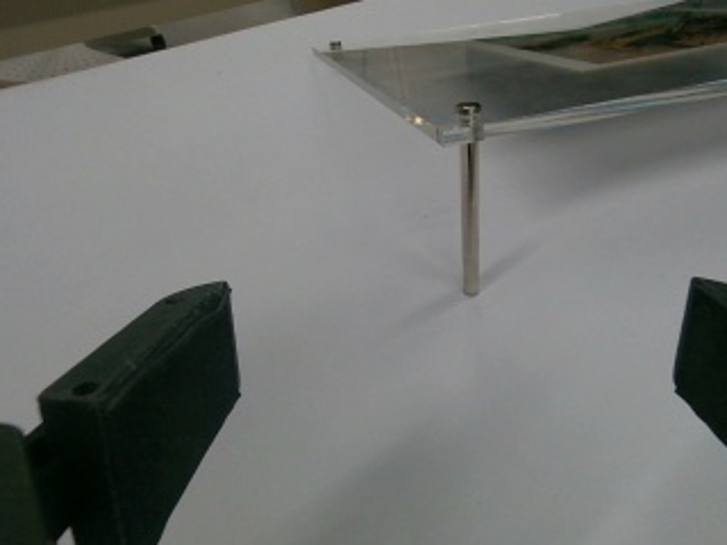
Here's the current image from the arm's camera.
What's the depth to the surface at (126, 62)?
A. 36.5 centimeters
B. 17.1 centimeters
A. 36.5 centimeters
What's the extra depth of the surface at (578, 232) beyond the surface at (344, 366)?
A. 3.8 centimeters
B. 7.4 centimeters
A. 3.8 centimeters
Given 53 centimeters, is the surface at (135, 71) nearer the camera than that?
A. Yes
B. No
A. Yes
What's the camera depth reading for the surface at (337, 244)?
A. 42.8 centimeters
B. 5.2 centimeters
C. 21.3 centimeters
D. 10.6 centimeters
C. 21.3 centimeters
